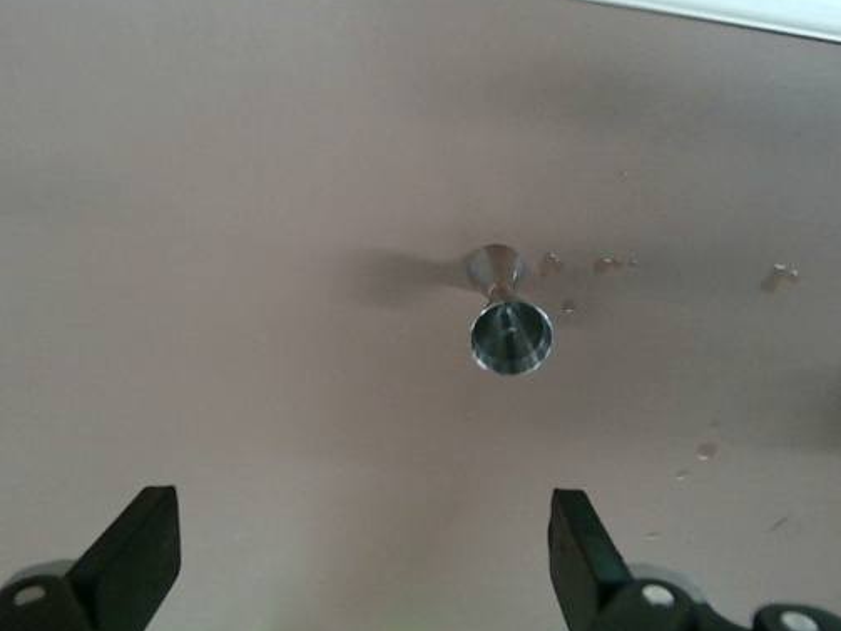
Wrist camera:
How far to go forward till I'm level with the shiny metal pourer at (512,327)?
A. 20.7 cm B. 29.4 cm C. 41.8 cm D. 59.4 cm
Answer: A
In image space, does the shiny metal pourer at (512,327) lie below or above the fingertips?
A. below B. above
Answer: B
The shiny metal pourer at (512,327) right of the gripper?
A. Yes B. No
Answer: A
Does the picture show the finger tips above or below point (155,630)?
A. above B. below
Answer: A
